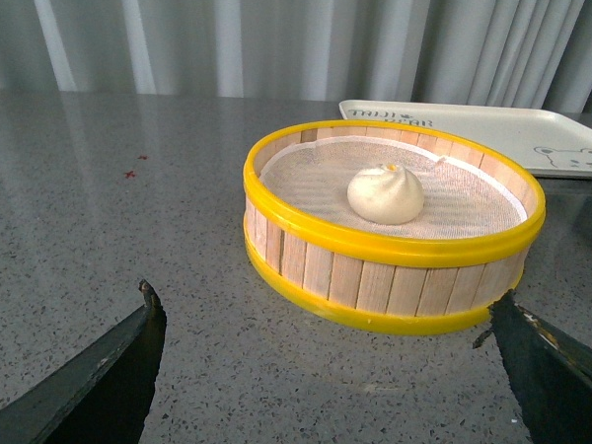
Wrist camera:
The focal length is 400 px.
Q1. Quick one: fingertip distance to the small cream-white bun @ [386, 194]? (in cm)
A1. The small cream-white bun @ [386, 194] sits 19.5 cm from the gripper's fingertips.

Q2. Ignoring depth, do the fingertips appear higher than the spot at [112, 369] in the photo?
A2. Yes.

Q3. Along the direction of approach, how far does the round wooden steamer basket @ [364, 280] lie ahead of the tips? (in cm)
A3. The approach-axis offset between the TCP and the round wooden steamer basket @ [364, 280] is 10.1 cm.

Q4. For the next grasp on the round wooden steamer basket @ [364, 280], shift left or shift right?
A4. For alignment with the round wooden steamer basket @ [364, 280], the direction of travel is right.

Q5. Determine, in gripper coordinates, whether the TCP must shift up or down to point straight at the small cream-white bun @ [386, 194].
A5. To aim directly at the small cream-white bun @ [386, 194], the end effector must shift, in its own frame, down.

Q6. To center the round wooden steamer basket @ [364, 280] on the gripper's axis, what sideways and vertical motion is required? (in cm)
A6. The in-plane displacement from the gripper axis to the round wooden steamer basket @ [364, 280] amounts to 3.3 cm right and 6.7 cm down.

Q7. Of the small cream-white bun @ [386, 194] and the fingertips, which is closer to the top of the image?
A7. The small cream-white bun @ [386, 194] is nearer the top of the image than the fingertips.

